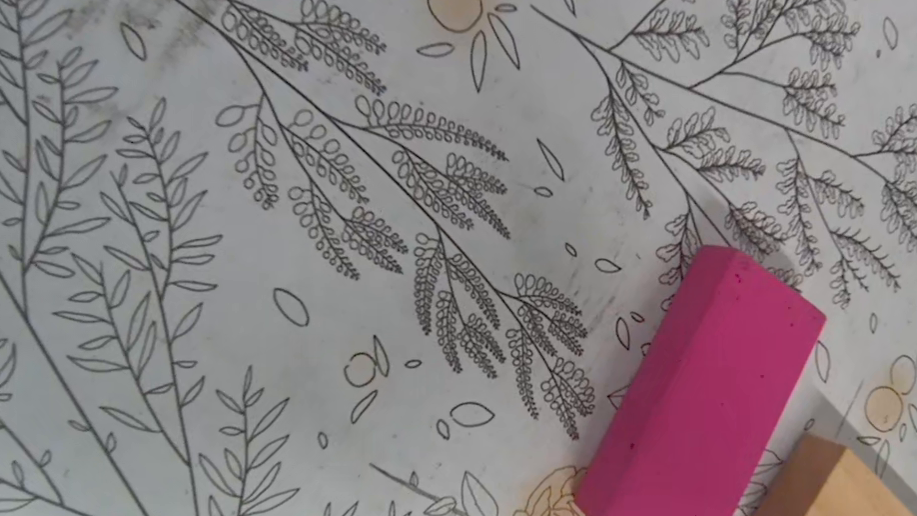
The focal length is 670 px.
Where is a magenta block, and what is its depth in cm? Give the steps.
Position in the image: (702, 414)
Opposite edges: (635, 373), (769, 441)
Size in the image = sqrt((769 - 635)**2 + (441 - 373)**2) = 150 px
Real size ~ 3.2 cm
Distance from the camera = focal length * real size / size in the image = 670 * 3.2 / 150 = 14.3 cm
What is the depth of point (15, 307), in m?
0.108
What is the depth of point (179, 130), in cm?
11.4
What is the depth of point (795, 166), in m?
0.158
